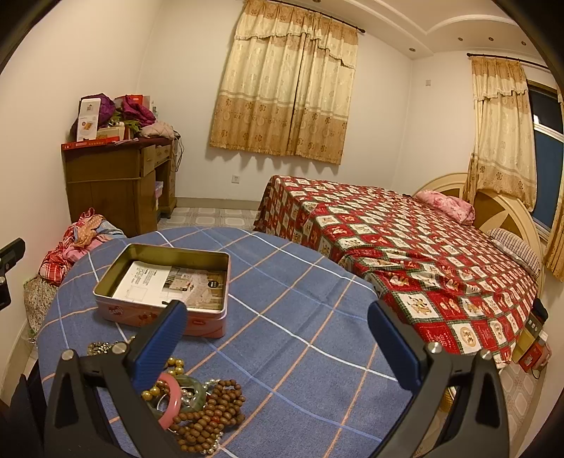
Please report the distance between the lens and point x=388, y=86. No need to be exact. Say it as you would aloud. two hundred six centimetres
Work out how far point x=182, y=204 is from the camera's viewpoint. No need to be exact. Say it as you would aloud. two hundred twenty-eight centimetres
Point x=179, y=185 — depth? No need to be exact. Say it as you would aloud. two hundred twenty centimetres
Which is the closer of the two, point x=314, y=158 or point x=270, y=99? point x=270, y=99
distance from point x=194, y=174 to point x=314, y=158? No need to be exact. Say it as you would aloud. one hundred thirty-seven centimetres
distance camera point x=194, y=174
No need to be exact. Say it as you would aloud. two hundred nineteen centimetres
